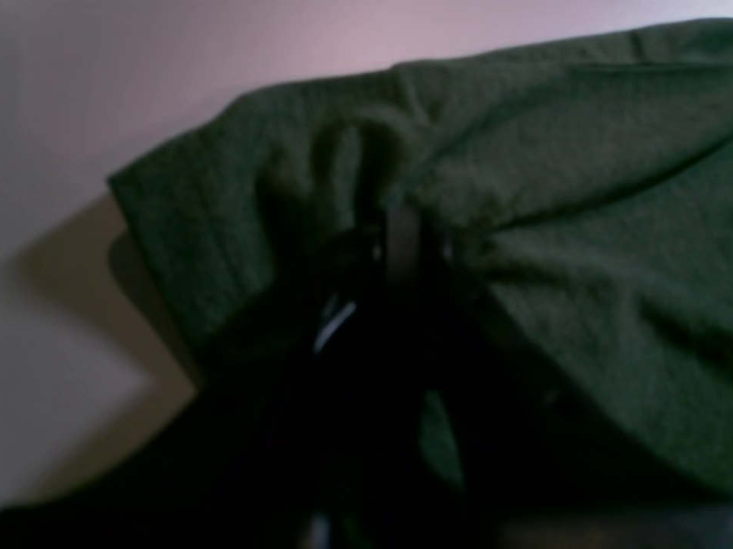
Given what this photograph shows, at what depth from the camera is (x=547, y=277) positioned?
125 mm

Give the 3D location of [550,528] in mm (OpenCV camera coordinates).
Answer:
(18, 25, 38)

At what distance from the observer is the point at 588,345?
122 millimetres

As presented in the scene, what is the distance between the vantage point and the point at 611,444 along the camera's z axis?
0.05 m

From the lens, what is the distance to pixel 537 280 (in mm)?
125

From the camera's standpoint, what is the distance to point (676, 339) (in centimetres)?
13.4

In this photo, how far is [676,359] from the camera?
0.433 feet

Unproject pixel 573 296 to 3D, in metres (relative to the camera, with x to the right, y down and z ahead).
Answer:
(0.065, 0.007, 0.125)

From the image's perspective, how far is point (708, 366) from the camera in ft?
0.44

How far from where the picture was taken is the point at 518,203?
131 millimetres

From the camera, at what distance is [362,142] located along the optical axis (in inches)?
4.81
